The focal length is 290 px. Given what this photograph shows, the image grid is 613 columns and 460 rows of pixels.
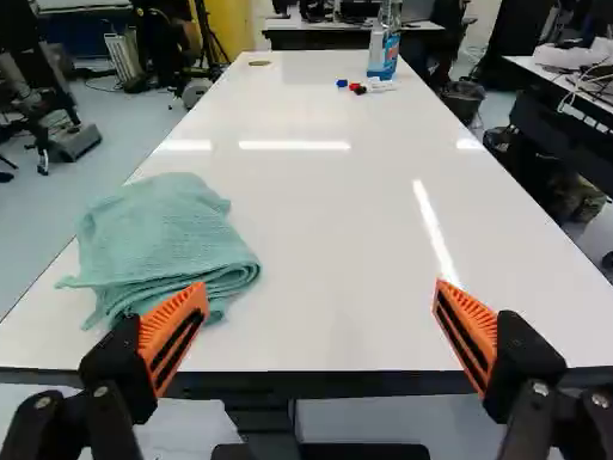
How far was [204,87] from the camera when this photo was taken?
99.70 inches

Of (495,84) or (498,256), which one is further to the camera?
(495,84)

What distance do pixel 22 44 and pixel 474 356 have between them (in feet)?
10.04

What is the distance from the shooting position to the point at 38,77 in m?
2.17

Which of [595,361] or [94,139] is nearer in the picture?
[595,361]

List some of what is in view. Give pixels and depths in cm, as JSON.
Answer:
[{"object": "table", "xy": [335, 209], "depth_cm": 37.8}]

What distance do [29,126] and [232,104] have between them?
1.94 m

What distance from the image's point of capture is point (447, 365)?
0.737 ft

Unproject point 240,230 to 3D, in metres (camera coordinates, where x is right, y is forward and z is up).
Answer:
(-0.080, 0.355, 0.000)

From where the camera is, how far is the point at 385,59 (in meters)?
0.75

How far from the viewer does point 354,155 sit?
490mm

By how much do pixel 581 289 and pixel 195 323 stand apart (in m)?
0.35

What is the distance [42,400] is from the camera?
105 millimetres

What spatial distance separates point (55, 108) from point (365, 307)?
2.55 meters

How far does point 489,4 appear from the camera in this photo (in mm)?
3666

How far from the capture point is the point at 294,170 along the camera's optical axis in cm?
45.9

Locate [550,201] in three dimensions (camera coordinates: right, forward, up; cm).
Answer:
(128.5, 144.4, 15.1)

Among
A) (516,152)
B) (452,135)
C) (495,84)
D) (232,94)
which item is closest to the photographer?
(452,135)
